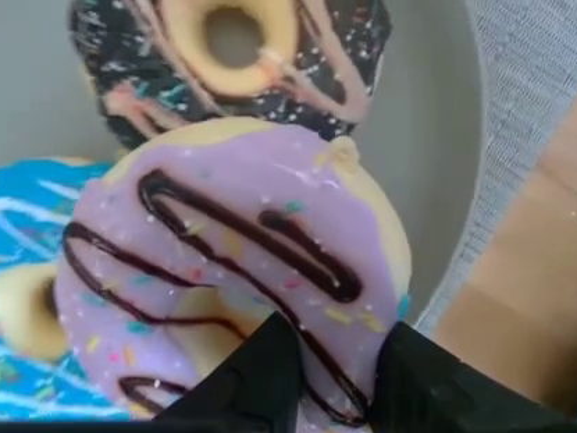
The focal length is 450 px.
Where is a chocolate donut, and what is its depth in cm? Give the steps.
Location: (164, 87)
Opposite edges: (88, 73), (376, 73)
Span in pixels = 376 − 88 = 288 px
Real span ≈ 7.2 cm
Distance from the camera = focal length × real span / span in pixels = 450 × 7.2 / 288 = 11.2 cm
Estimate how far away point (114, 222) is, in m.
0.087
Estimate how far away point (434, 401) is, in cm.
6.4
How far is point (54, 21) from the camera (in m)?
0.132
